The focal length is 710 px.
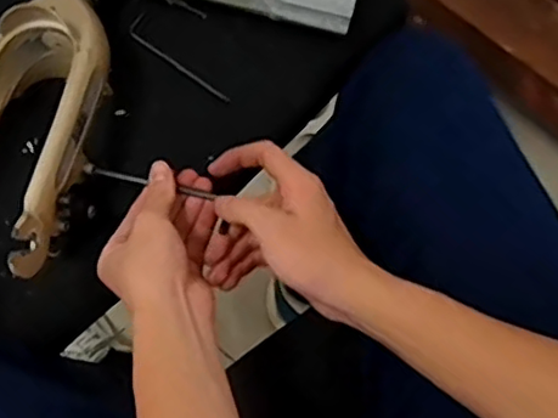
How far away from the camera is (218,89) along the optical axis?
1.978ft

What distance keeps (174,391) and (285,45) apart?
1.066ft

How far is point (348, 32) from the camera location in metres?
0.617

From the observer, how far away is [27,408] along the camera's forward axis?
1.489 ft

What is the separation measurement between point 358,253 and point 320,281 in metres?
0.034

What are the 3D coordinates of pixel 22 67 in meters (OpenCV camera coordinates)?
(-0.217, -0.119, 0.581)

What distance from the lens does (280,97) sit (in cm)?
59.7

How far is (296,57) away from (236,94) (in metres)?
0.056

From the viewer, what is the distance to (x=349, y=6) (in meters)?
0.615

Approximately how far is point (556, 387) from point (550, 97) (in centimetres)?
62.9

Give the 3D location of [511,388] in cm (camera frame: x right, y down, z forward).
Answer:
(13.2, 10.6, 44.2)

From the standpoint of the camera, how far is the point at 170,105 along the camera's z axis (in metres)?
0.607

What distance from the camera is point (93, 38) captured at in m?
0.548

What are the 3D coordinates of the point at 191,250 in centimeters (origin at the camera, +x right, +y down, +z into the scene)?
(-6.8, 3.2, 53.0)

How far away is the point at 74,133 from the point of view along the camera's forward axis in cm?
52.3

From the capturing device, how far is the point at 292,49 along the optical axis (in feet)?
1.989
